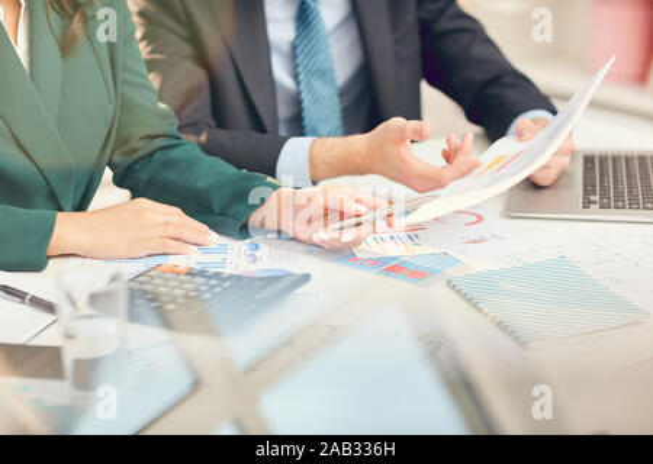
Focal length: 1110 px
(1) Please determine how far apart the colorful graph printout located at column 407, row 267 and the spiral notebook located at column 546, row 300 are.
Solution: Somewhere around 143 mm.
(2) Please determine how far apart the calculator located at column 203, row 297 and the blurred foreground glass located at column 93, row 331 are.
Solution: Somewhere around 107 mm.
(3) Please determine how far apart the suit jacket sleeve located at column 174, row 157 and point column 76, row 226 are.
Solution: Somewhere around 179 mm.
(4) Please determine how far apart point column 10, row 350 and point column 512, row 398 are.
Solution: Somewhere around 386 mm.
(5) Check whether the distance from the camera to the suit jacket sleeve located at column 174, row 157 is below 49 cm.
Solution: No.
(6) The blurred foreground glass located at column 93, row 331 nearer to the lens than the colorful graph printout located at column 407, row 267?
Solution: Yes.
